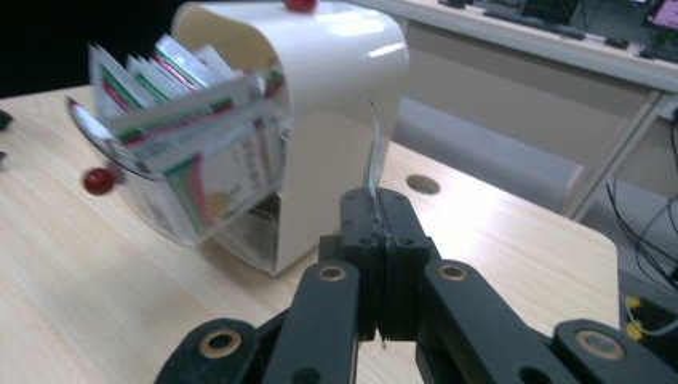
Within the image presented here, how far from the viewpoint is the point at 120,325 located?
258 mm

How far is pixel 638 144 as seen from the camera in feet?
4.205

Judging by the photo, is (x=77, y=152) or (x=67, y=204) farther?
(x=77, y=152)

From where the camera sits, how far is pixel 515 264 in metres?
0.382

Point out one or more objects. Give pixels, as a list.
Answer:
- sachet (371, 152)

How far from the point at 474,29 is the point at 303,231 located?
4.522ft

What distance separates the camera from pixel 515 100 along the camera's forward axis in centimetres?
141.8

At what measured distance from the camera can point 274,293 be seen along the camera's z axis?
0.994ft

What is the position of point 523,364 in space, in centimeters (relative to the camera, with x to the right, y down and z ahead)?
(2.6, 2.4, 4.8)

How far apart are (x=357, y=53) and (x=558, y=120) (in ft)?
4.664

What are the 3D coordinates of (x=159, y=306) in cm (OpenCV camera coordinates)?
(-14.3, 9.1, 27.6)

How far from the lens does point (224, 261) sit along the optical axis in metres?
0.322

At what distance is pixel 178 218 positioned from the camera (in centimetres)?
20.1

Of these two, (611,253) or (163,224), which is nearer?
(163,224)

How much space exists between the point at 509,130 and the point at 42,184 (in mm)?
1556

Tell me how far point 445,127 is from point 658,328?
59.87 inches

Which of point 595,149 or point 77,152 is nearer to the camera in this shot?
point 77,152

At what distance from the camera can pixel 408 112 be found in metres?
2.483
